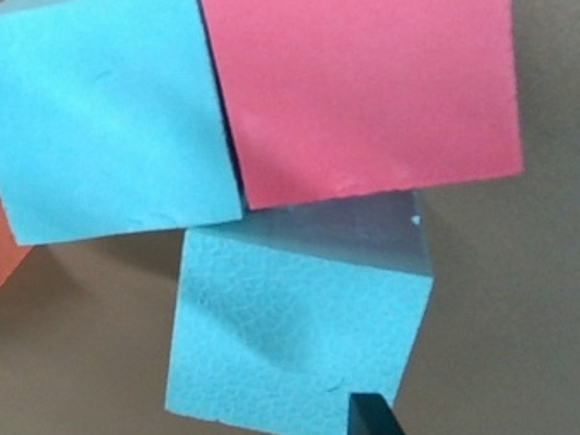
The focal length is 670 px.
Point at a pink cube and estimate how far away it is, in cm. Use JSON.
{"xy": [358, 17], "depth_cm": 13.5}
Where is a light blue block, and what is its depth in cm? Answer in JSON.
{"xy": [84, 74], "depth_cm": 15.1}
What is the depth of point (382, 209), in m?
0.182
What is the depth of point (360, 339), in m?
0.163
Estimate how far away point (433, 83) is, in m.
0.138
